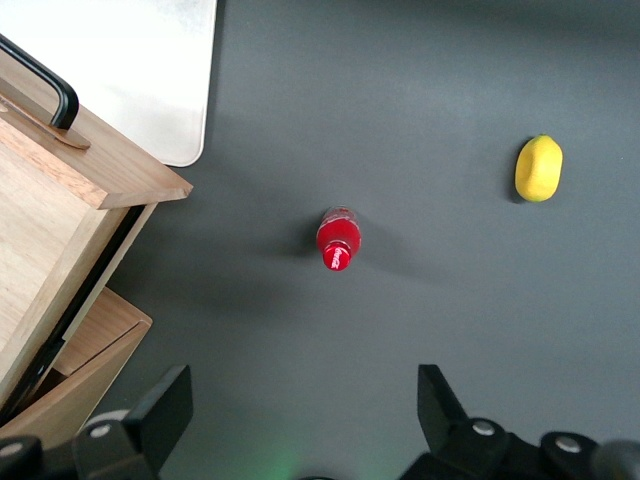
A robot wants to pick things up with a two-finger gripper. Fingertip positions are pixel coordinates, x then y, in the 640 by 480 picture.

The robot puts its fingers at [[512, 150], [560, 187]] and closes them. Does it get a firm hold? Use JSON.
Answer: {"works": true}

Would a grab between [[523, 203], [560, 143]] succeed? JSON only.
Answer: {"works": true}

